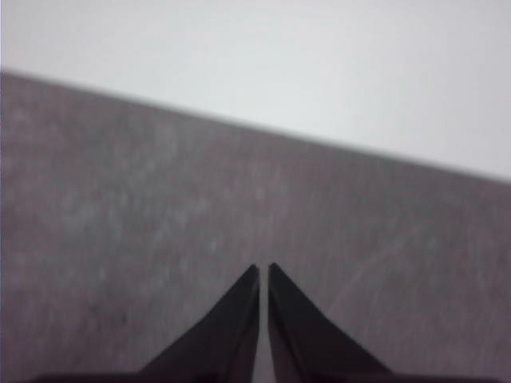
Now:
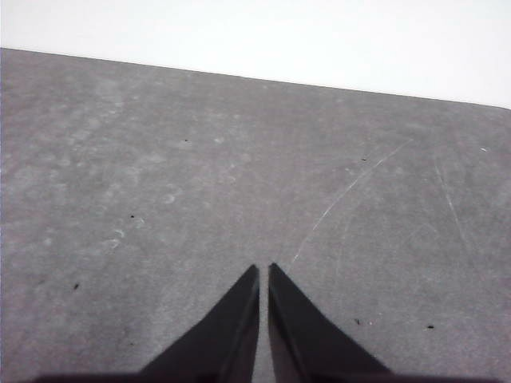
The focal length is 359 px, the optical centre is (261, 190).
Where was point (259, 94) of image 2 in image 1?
[301, 151]
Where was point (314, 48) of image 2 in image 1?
[357, 114]
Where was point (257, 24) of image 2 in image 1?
[307, 88]
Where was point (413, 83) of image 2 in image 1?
[452, 156]
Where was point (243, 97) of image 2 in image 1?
[286, 153]
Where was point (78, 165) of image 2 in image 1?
[135, 203]
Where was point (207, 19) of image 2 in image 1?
[262, 79]
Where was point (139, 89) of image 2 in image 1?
[193, 136]
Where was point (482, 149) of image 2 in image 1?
out of view
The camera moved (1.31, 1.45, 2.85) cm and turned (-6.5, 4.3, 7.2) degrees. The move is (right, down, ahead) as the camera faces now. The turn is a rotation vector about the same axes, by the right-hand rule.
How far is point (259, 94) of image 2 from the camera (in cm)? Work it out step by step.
Match in image 1: (301, 151)
Lens distortion: small
With the camera's turn undone = (301, 151) rotated by (6.5, -4.3, -7.2) degrees = (267, 106)
Disparity in y = 106 - 94 = 12 px
Pixels from centre = 106 - 190 = -84 px
Depth = (focal length · move down - pixels from centre · move ahead) / disparity = (359 · 1.45 - (-84) · 2.85) / 12 = (520.55 - (-239.4)) / 12 = 759.95 / 12 = 63.3 cm
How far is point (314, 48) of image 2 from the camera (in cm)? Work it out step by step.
Match in image 1: (357, 114)
Lens distortion: small
With the camera's turn undone = (357, 114) rotated by (6.5, -4.3, -7.2) degrees = (318, 62)
Disparity in y = 62 - 48 = 14 px
Pixels from centre = 62 - 190 = -128 px
Depth = (focal length · move down - pixels from centre · move ahead) / disparity = (359 · 1.45 - (-128) · 2.85) / 14 = (520.55 - (-364.8)) / 14 = 885.35 / 14 = 63.2 cm
